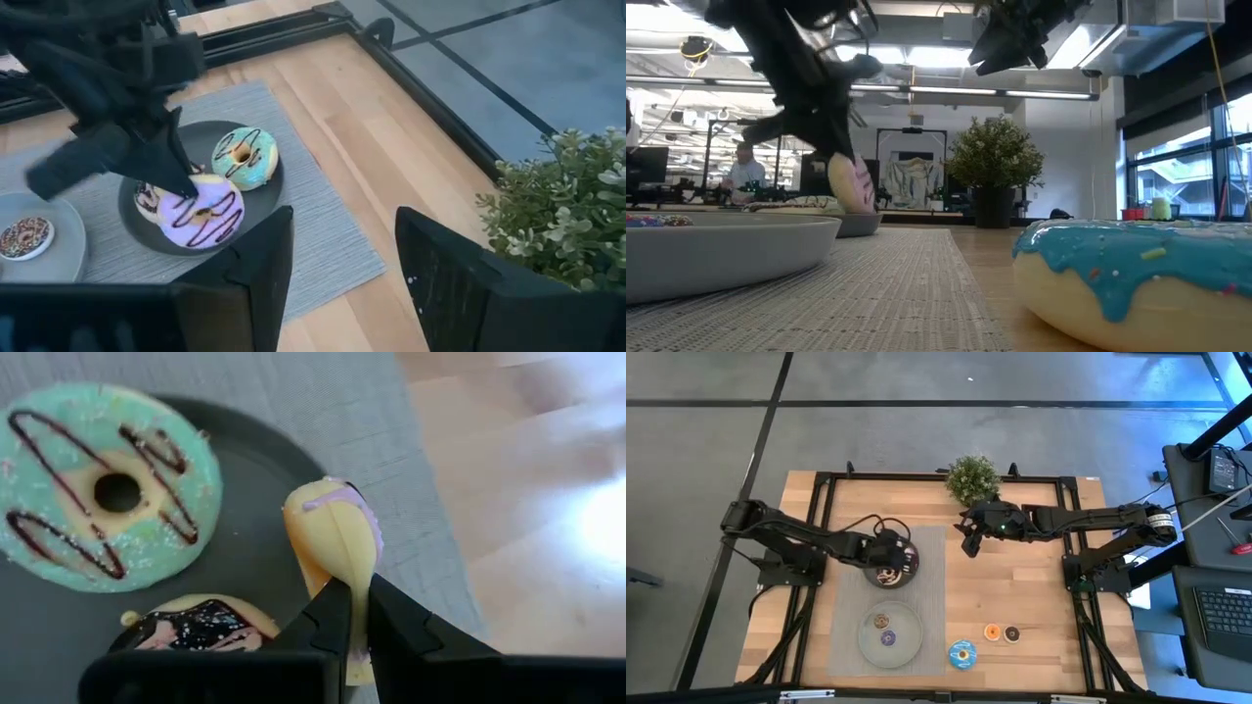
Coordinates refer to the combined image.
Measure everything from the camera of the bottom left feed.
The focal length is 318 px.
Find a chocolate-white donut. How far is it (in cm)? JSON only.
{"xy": [191, 626], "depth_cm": 13.0}
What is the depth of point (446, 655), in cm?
5.3
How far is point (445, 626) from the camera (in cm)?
6.6
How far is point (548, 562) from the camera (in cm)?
26.7
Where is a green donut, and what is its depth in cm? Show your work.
Location: (102, 498)
Edges: (111, 386), (111, 592)
Apparent size = 592 - 386 = 206 px
Real size ~ 8.0 cm
Distance = focal length * real size / apparent size = 318 * 8.0 / 206 = 12.3 cm
